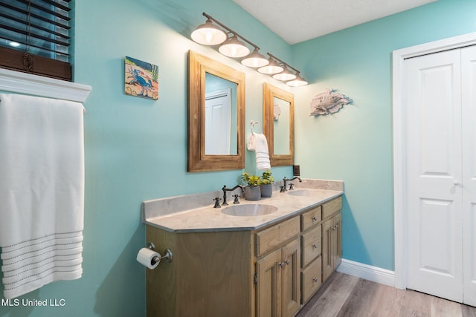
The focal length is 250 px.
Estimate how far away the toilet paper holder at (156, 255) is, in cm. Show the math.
Endpoints: (145, 254), (172, 254)
Real span ≈ 14.1 cm
Span in the image = 172 - 145 = 27 px
Depth = focal length · real span / span in the image = 250 · 14.1 / 27 = 130.6 cm
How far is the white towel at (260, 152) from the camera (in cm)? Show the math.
Endpoints: (255, 132), (260, 169)
Real span ≈ 31.8 cm
Span in the image = √((260 - 255)² + (169 - 132)²) = 37 px
Depth = focal length · real span / span in the image = 250 · 31.8 / 37 = 214.9 cm
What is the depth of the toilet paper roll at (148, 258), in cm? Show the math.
Endpoints: (137, 253), (159, 263)
Real span ≈ 12.0 cm
Span in the image = √((159 - 137)² + (263 - 253)²) = 24 px
Depth = focal length · real span / span in the image = 250 · 12.0 / 24 = 125.0 cm
